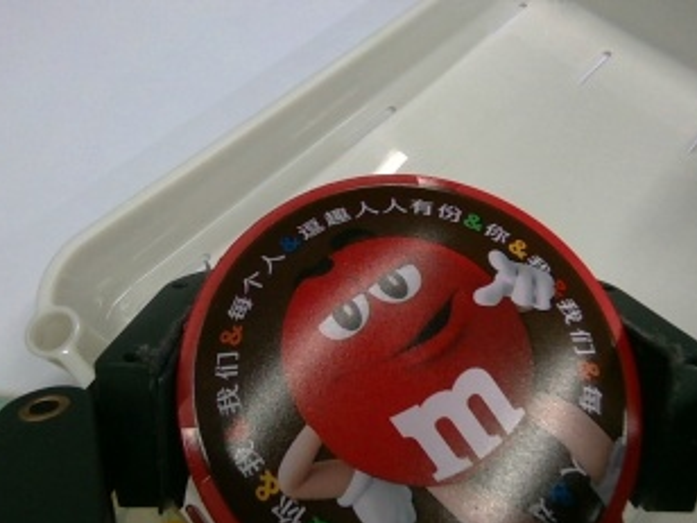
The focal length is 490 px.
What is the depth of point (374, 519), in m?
0.064
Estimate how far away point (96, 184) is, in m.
0.218
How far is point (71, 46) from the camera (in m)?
0.256
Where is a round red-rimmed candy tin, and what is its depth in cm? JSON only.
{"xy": [410, 383], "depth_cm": 7.1}
